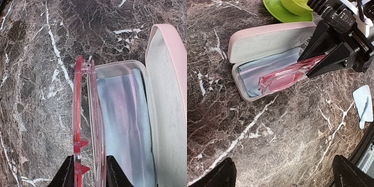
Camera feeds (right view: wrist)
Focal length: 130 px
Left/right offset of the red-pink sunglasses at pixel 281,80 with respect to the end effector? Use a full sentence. Centering the tool tip on the red-pink sunglasses at pixel 281,80 calls for a sideways translation of 4mm to the left.
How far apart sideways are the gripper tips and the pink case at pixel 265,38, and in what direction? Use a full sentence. To be in line with the pink case at pixel 265,38, the fingertips should slide 27mm to the left.
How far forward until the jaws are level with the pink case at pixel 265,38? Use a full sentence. Along the gripper's pointing direction, the pink case at pixel 265,38 lies ahead of the fingertips by 141mm.
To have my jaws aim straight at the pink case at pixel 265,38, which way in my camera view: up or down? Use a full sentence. To face the pink case at pixel 265,38 head-on, the arm should shift in its camera frame up.
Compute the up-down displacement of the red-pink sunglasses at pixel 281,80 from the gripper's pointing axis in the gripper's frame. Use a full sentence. According to the wrist camera, the red-pink sunglasses at pixel 281,80 sit relative to the claw's center line at 28mm up.
